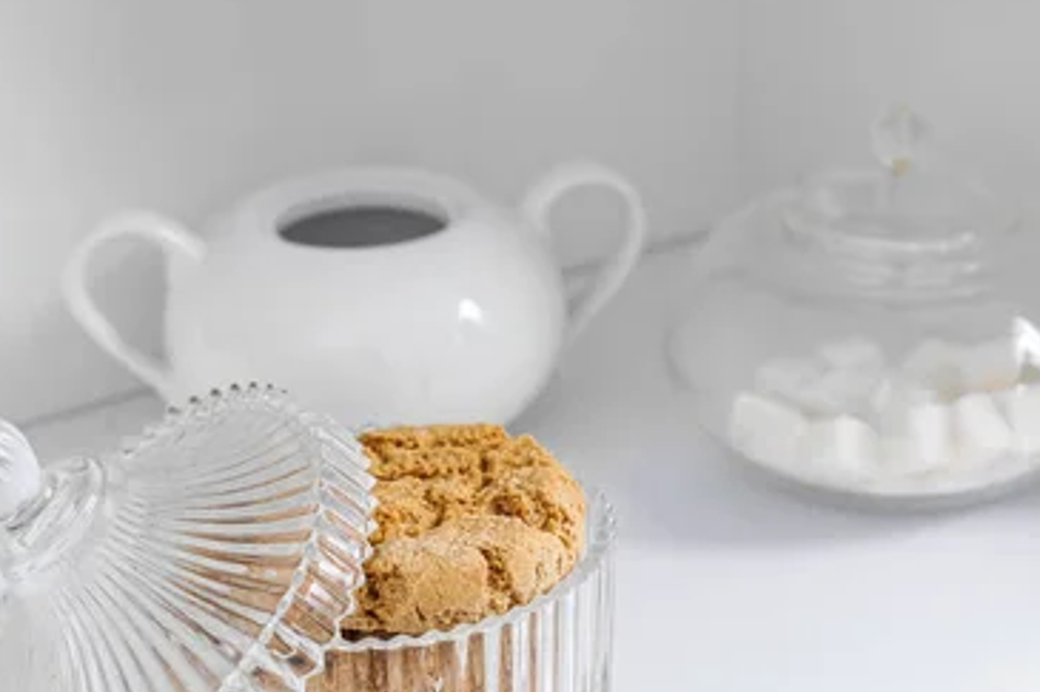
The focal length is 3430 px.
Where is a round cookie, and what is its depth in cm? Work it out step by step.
Position in the image: (463, 528)
Edges: (346, 622), (559, 465)
Apparent size = √((559 - 346)² + (622 - 465)²) = 265 px
Real size ≈ 6.7 cm
Depth = focal length · real size / apparent size = 3430 · 6.7 / 265 = 86.7 cm
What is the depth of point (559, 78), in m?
1.140
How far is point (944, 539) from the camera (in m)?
0.995
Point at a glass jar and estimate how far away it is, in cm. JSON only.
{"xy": [243, 642], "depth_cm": 82.0}
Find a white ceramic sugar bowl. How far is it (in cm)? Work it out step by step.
Position in the image: (371, 294)
Edges: (69, 306), (628, 271)
Apparent size = √((628 - 69)² + (306 - 271)²) = 560 px
Real size ≈ 16.2 cm
Depth = focal length · real size / apparent size = 3430 · 16.2 / 560 = 99.2 cm
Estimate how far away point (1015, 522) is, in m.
1.003
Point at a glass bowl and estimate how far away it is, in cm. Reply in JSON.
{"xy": [901, 331], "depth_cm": 100.5}
